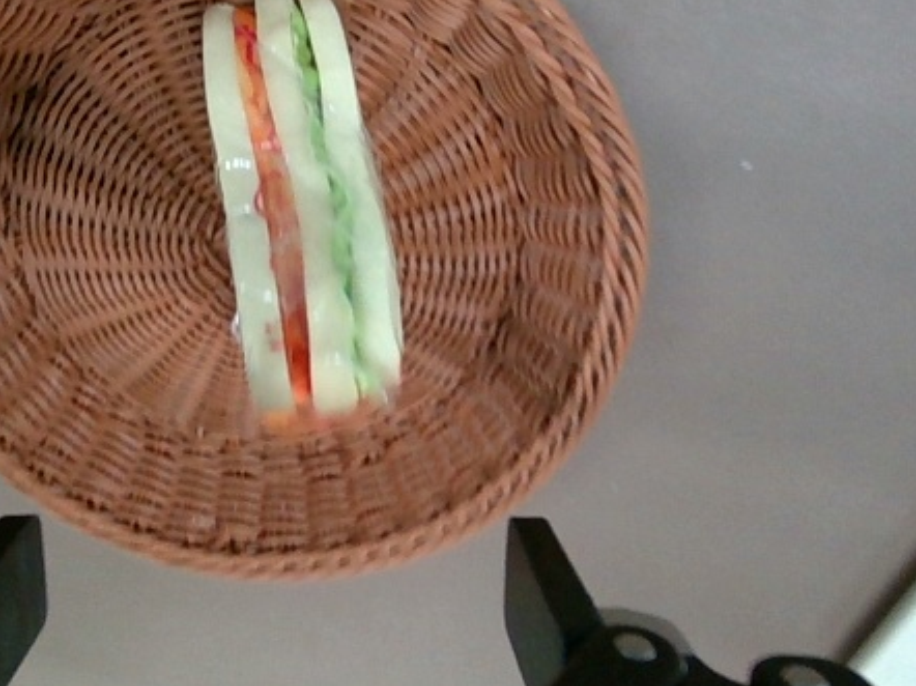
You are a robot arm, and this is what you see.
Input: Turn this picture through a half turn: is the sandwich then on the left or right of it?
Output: right
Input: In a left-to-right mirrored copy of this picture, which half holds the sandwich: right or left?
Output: right
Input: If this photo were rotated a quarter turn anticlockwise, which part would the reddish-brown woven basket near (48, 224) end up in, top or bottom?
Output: bottom
